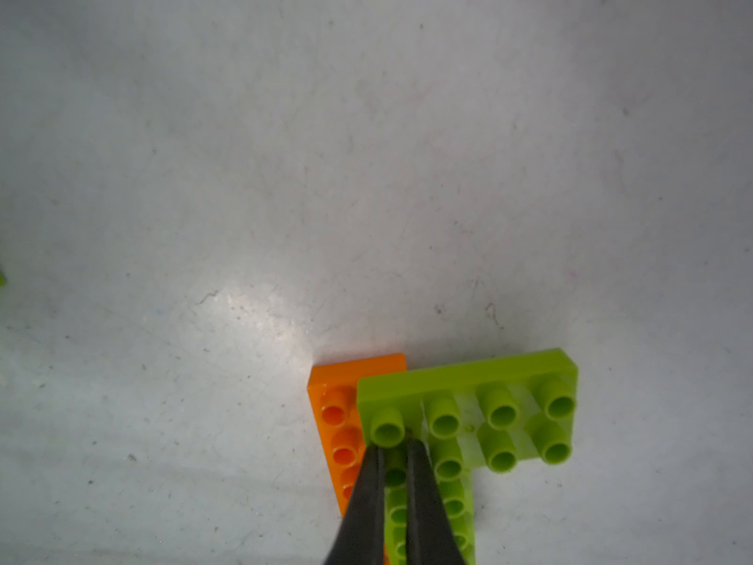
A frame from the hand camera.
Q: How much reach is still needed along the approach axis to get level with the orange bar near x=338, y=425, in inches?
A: Moving straight along its axis, the tool tip reaches the level of the orange bar near x=338, y=425 after 0.2in.
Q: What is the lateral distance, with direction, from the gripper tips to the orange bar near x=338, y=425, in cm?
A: Taken left-right from the claw, the orange bar near x=338, y=425 is located 1.9cm to the left.
